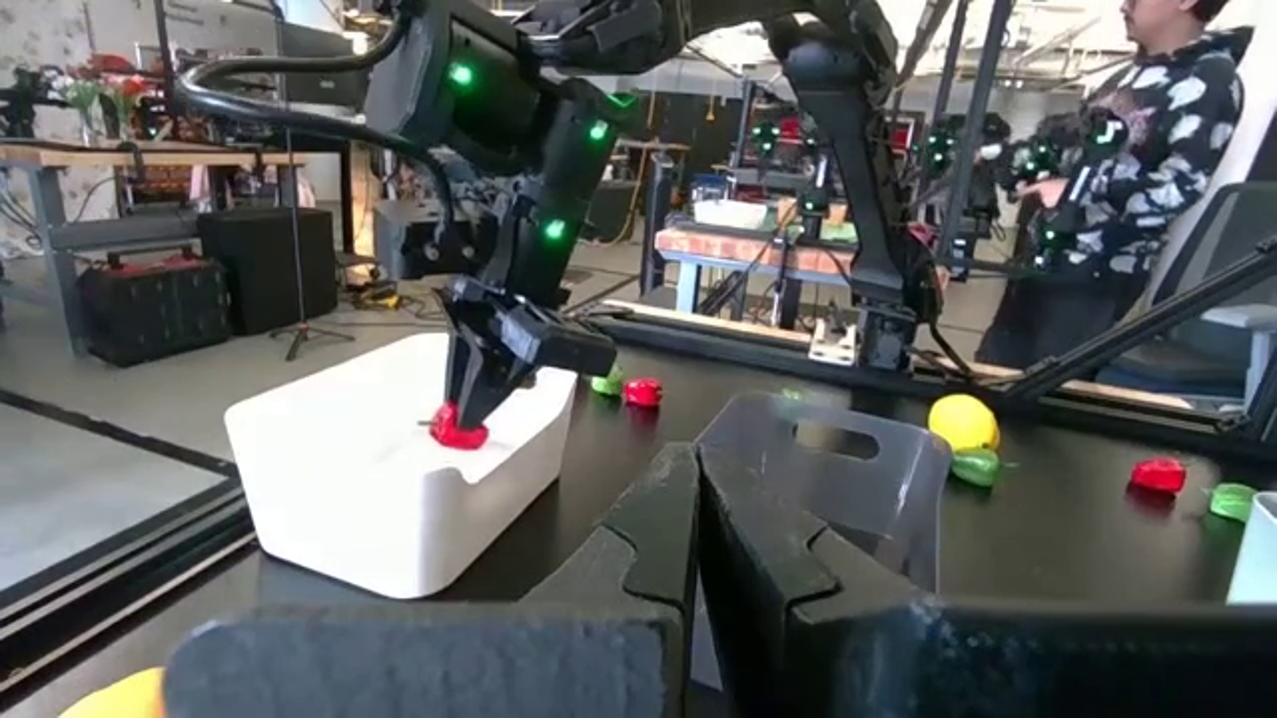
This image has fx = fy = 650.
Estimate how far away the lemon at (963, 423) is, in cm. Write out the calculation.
True size ≈ 4.8 cm
Edges: (963, 395), (963, 449)
Size in pixels = 449 − 395 = 54 px
Distance from the camera = focal length × true size / size in pixels = 650 × 4.8 / 54 = 57.8 cm
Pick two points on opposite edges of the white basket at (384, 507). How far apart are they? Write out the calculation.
True size ≈ 19.2 cm
Edges: (257, 526), (569, 409)
Size in pixels = √((569 − 257)² + (526 − 409)²) = 333 px
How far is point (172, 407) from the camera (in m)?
2.378
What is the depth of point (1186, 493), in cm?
53.5
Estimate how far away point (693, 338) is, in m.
0.782
